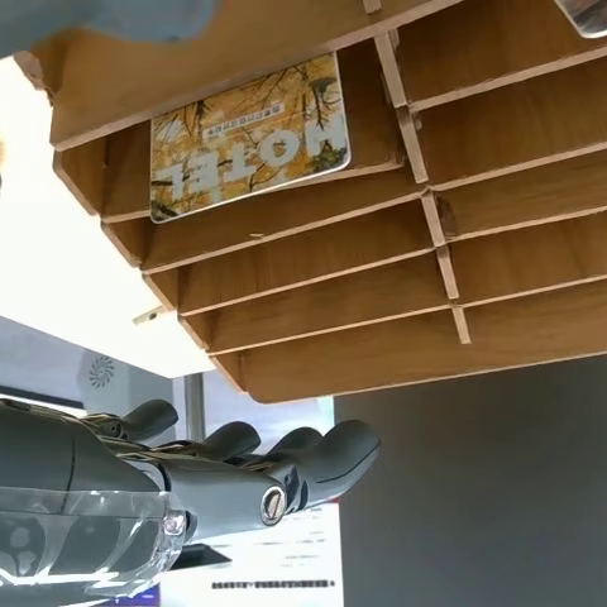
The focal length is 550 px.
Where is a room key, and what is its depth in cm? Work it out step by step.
Position in the image: (252, 135)
Edges: (149, 167), (344, 108)
Apparent span = sqrt((344 - 149)**2 + (167 - 108)**2) = 204 px
Actual span ~ 5.5 cm
Depth = focal length * actual span / apparent span = 550 * 5.5 / 204 = 14.8 cm
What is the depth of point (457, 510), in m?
0.234
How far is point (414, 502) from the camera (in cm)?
24.4
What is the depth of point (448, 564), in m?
0.229
